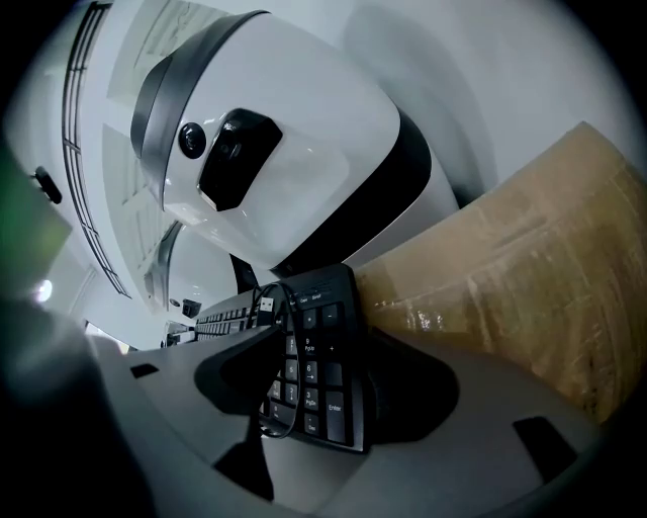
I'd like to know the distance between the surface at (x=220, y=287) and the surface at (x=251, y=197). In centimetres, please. Approximately 46.9 cm
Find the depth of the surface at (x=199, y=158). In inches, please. Approximately 6.5 in
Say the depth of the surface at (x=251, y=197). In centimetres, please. Approximately 23.0 cm
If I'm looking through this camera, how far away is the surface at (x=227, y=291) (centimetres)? Approximately 53.9 cm
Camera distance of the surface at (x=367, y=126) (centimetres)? Approximately 16.8 cm
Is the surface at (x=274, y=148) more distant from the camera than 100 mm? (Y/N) Y
